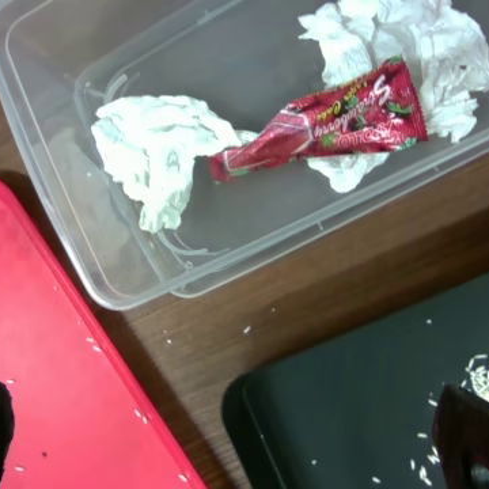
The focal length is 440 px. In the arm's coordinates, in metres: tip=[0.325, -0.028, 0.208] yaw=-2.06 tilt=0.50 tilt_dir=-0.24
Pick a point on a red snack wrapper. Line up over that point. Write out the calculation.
Red snack wrapper: pixel (360, 117)
Spot straight below the gripper: (265, 310)
Error right in the image ≈ 0.060 m
Error up in the image ≈ 0.122 m
Image right, in the arm's axes = (cos(yaw), sin(yaw)) = (cos(-2.06), sin(-2.06)) = (-0.470, -0.883)
Image up, in the arm's axes = (-sin(yaw), cos(yaw)) = (0.883, -0.470)
Move = error right * image right + error up * image up = 0.060 * (-0.470, -0.883) + 0.122 * (0.883, -0.470) = (0.080, -0.110) m
Target = tip + move = (0.325, -0.028) + (0.080, -0.110) = (0.405, -0.138) m
Distance to move = sqrt(0.080^2 + (-0.110)^2) = 0.136 m
Lined up before moving (within 0.02 m)? 0.136 >= 0.02, so no
